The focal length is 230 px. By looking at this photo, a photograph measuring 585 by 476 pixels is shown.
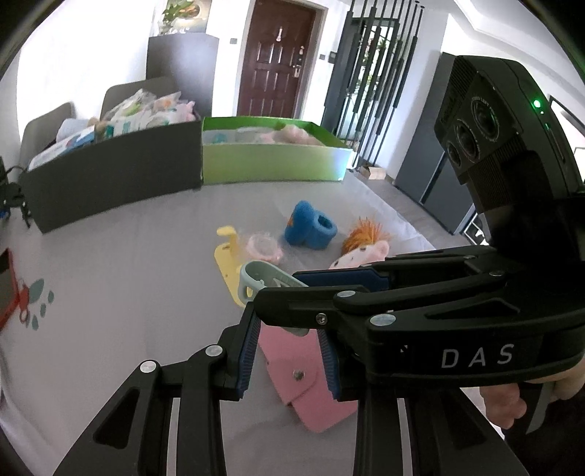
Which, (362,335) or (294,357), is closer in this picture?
(362,335)

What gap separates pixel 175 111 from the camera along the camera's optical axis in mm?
259

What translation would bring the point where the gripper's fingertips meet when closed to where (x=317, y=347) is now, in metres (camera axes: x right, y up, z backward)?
(0.022, -0.046, -0.040)

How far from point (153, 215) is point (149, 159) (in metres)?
0.079

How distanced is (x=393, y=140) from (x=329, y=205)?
232.8cm

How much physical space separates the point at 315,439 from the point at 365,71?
2353 mm

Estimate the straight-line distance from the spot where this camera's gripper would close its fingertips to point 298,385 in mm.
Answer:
70

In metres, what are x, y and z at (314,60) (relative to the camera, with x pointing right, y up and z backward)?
(0.307, 2.474, -2.183)

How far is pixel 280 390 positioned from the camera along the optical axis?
143 millimetres

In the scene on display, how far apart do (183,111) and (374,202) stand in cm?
36.3

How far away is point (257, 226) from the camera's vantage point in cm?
28.4

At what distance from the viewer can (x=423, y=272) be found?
0.096m

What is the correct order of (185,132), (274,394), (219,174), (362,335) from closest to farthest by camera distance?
(362,335)
(274,394)
(185,132)
(219,174)

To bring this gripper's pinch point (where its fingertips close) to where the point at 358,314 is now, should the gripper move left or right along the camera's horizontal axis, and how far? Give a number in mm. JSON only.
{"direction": "right", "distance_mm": 24}

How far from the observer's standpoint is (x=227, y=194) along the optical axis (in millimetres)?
322

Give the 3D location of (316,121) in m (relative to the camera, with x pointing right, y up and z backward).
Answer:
(0.382, 1.869, -2.934)

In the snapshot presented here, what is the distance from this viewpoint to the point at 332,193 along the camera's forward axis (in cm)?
37.8

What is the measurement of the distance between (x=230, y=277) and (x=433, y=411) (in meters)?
0.207

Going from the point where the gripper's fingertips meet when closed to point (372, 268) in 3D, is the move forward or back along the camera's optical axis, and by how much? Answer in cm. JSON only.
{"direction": "back", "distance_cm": 2.3}

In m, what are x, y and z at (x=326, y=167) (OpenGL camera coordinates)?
(0.065, 0.145, -0.385)

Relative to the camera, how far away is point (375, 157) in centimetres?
234.0

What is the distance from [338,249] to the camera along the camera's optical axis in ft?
0.915

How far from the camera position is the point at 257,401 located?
143mm

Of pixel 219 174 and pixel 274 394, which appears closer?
pixel 274 394

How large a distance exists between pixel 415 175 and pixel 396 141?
449 mm

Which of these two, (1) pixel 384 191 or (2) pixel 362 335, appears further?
(1) pixel 384 191

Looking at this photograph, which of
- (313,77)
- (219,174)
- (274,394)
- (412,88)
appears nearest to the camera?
(274,394)
